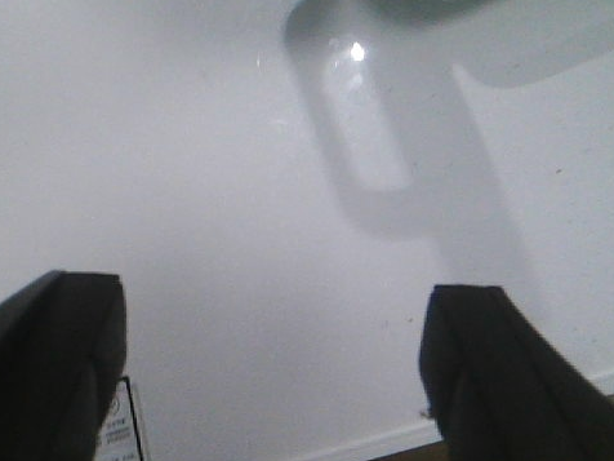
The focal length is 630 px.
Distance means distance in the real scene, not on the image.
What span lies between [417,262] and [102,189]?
21.1cm

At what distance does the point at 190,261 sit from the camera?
14.74 inches

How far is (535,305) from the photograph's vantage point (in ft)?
0.994

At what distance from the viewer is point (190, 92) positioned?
397 millimetres

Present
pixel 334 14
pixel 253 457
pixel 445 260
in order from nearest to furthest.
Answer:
pixel 445 260
pixel 253 457
pixel 334 14

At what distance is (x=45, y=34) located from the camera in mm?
454

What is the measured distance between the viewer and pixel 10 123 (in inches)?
17.71

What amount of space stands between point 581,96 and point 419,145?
80mm

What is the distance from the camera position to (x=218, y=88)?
389 mm

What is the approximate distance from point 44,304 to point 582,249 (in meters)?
0.261

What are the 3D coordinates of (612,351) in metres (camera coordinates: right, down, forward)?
(0.132, 0.052, 0.289)

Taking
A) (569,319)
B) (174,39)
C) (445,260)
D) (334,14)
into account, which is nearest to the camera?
(569,319)

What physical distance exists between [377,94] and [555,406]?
0.929ft

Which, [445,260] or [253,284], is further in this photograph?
[253,284]

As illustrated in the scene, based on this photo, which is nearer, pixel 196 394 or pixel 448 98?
pixel 448 98

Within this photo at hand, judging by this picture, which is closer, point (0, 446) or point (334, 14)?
point (0, 446)

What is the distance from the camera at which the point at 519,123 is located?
31.9cm

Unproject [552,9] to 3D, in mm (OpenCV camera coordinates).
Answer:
(125, -113, 322)

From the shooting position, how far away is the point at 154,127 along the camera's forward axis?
402 mm

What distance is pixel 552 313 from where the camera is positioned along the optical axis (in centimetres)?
30.0

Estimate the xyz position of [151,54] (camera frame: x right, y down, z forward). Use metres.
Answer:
(-0.104, -0.118, 0.414)

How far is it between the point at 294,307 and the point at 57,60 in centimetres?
26.0

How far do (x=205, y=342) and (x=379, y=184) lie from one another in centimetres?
13.2
